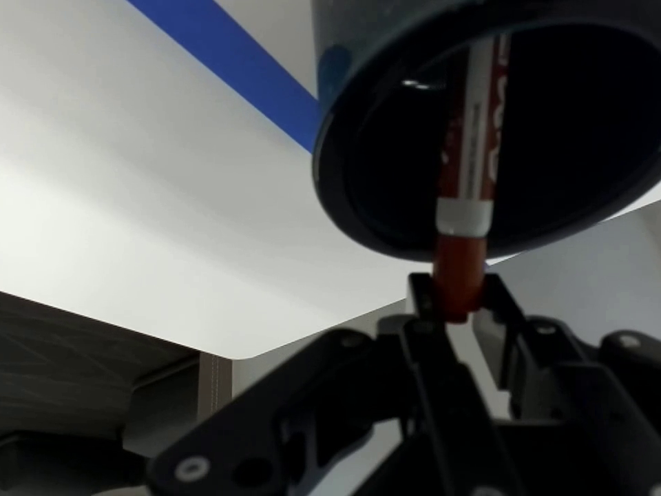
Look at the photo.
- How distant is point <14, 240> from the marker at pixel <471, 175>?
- ~26 centimetres
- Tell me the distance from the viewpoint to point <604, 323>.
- ~93 centimetres
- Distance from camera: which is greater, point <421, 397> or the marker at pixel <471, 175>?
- the marker at pixel <471, 175>
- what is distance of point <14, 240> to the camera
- ~29 centimetres
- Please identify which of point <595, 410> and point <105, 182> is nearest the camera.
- point <595, 410>
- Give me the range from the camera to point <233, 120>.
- ~23 centimetres
